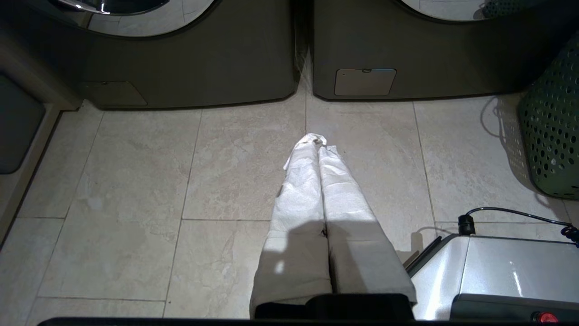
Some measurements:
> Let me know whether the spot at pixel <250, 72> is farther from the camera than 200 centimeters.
No
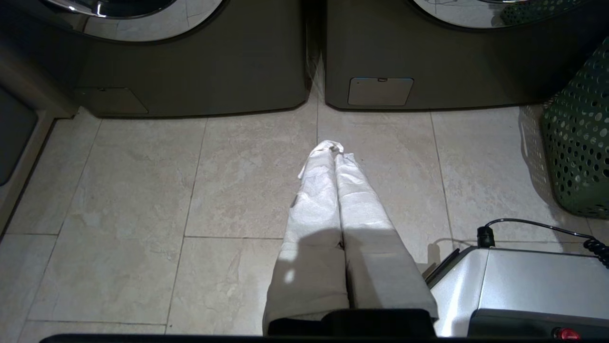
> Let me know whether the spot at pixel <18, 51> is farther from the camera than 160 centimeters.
No
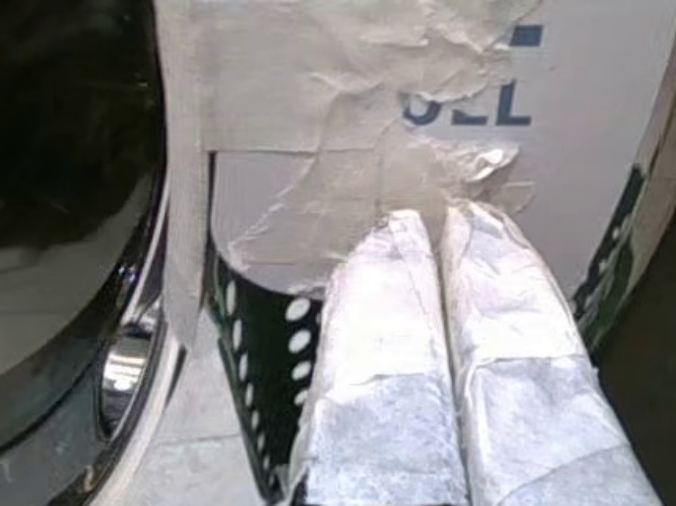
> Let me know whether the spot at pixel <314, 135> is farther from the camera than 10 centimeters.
Yes
